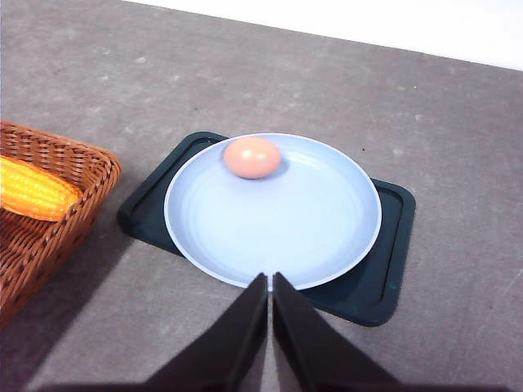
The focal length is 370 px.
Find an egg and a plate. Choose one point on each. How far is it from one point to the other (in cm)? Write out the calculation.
Egg: pixel (253, 157), depth ≈ 36.2 cm
Plate: pixel (304, 222), depth ≈ 35.4 cm
Gap in the image plane ≈ 8.0 cm
Depth gap = 36.2 − 35.4 = 0.8 cm
Straight-line distance = √(gap in the image plane² + depth gap²) = √(8.0² + 0.8²) = 8.0 cm
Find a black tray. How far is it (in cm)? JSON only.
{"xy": [364, 294], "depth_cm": 30.8}
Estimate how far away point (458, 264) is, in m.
0.34
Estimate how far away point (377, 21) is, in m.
0.62
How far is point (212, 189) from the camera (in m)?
0.38
